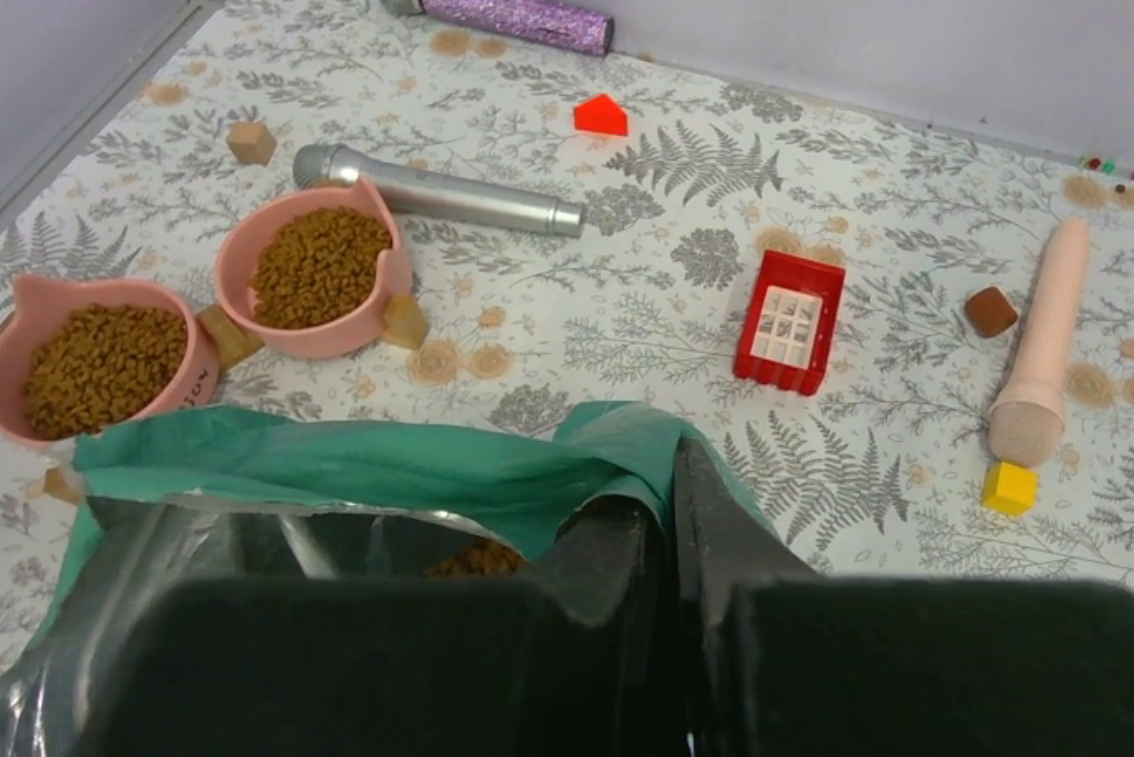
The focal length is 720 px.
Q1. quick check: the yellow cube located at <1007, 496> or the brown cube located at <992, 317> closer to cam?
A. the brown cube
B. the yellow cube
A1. B

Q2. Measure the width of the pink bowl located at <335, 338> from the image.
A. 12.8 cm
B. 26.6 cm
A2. A

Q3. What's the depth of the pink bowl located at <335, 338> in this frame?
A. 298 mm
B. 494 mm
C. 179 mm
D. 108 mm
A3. B

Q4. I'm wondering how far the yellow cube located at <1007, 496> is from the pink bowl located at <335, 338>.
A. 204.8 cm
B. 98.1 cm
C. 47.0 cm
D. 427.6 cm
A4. C

